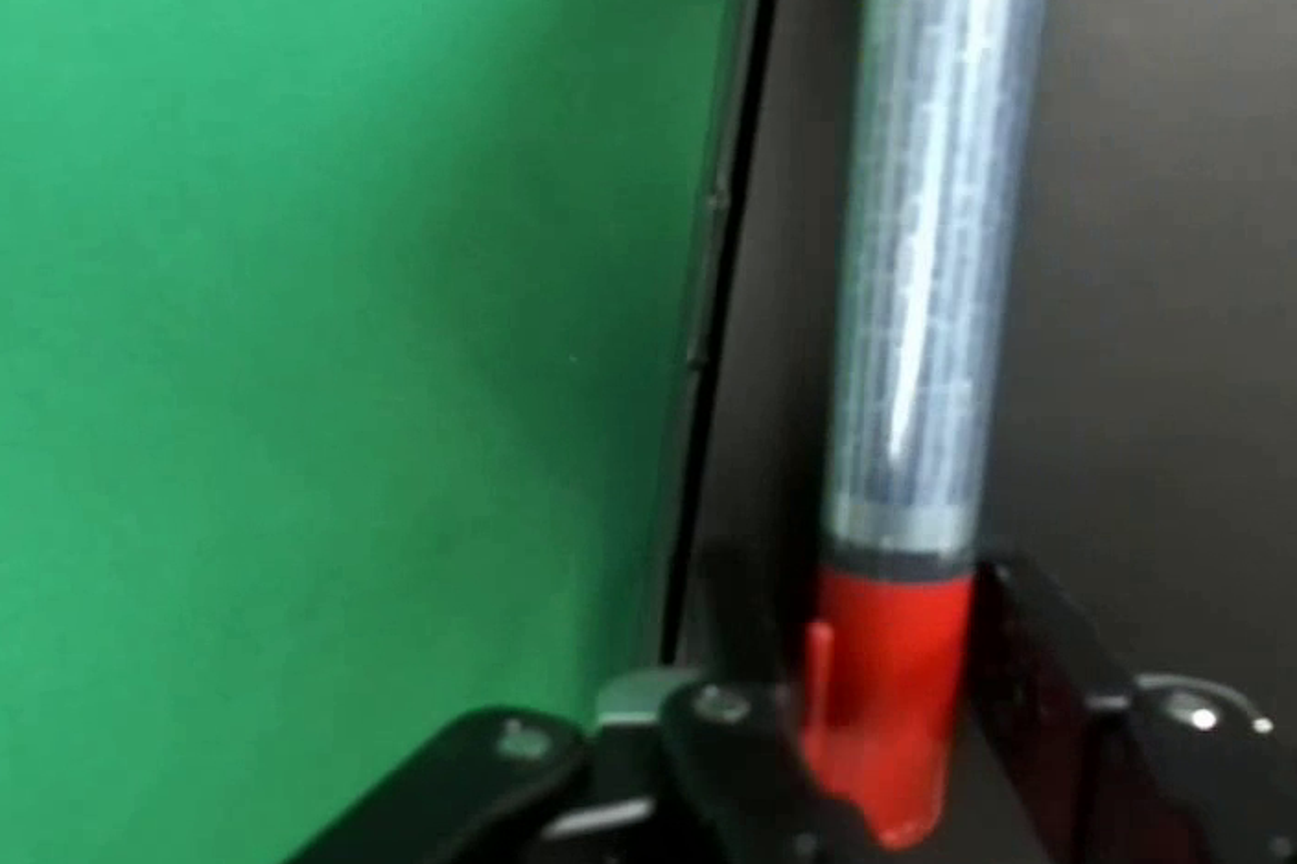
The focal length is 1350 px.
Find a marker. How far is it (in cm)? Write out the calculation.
Location: (940, 233)
Edge pixels: (838, 324), (998, 340)
Size in pixels = √((998 - 838)² + (340 - 324)²) = 161 px
True size ≈ 1.7 cm
Distance = focal length × true size / size in pixels = 1350 × 1.7 / 161 = 14.3 cm
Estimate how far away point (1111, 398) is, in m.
0.16
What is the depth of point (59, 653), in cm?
26.3
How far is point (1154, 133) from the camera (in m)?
0.15
